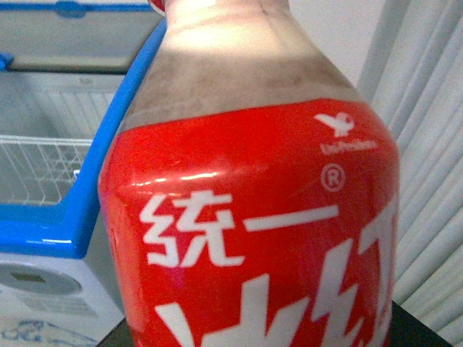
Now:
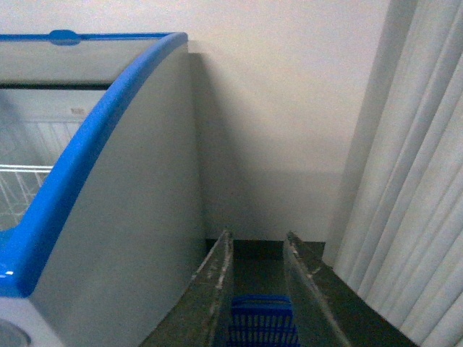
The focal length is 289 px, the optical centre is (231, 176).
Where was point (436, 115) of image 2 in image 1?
[421, 100]
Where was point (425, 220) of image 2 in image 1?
[402, 193]
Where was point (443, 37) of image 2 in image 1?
[436, 26]
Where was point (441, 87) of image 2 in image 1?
[429, 74]
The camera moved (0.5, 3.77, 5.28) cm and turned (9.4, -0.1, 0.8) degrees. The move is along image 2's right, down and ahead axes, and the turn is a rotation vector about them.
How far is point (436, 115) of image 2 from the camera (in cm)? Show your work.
In image 1: (421, 100)
Lens distortion: small
Corrected for the turn = (421, 100) rotated by (-9.4, 0.1, -0.8) degrees = (415, 146)
Shift in y = 146 - 115 = 31 px
Pixels from centre = 146 - 176 = -30 px
Depth = (focal length × move down - pixels from centre × move ahead) / shift = (289 × 3.77 - (-30) × 5.28) / 31 = (1089.53 - (-158.4)) / 31 = 1247.93 / 31 = 40.3 cm
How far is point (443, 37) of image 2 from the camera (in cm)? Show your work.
In image 1: (436, 26)
Lens distortion: small
Corrected for the turn = (436, 26) rotated by (-9.4, 0.1, -0.8) degrees = (421, 79)
Shift in y = 79 - 37 = 42 px
Pixels from centre = 79 - 176 = -97 px
Depth = (focal length × move down - pixels from centre × move ahead) / shift = (289 × 3.77 - (-97) × 5.28) / 42 = (1089.53 - (-512.16)) / 42 = 1601.69 / 42 = 38.1 cm
